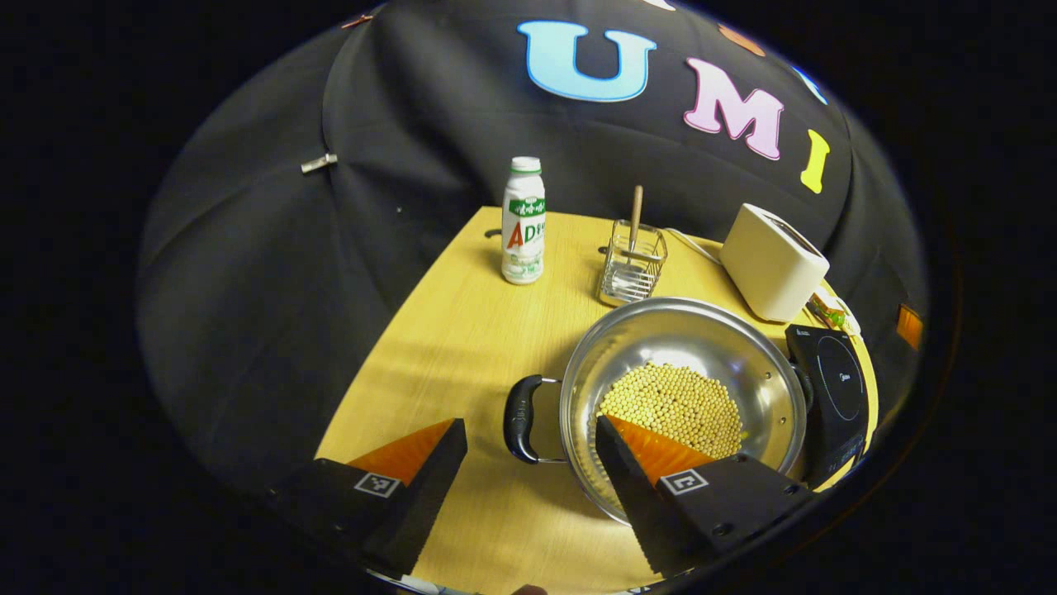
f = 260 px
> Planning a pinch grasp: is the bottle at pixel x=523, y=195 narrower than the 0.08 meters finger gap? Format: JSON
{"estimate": true}
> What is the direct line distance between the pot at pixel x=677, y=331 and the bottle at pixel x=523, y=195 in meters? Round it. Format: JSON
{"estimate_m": 0.26}
